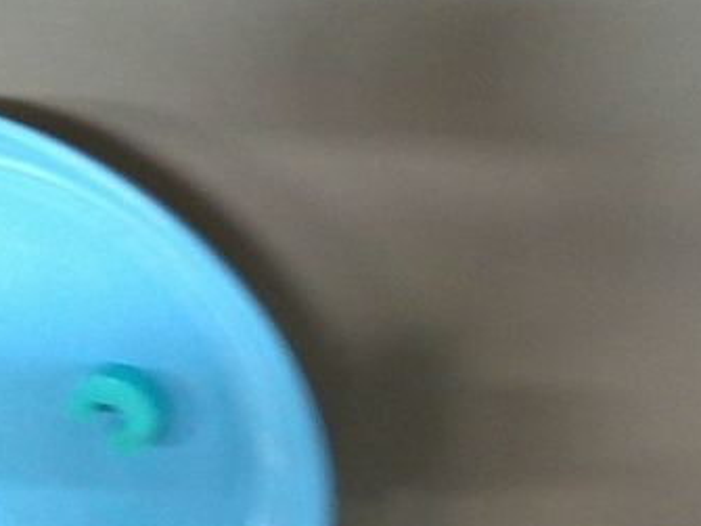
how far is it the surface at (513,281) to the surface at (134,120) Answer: 0.100 metres
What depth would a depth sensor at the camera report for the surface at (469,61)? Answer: 0.185 metres
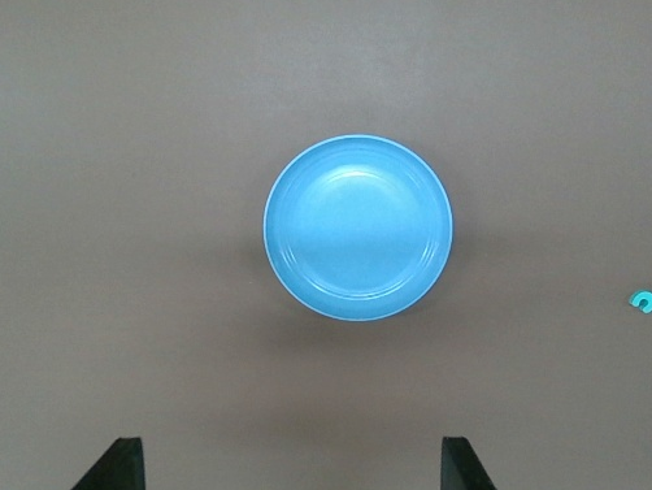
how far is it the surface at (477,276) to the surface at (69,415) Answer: 0.520 metres
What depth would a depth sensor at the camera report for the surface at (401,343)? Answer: 0.571 metres
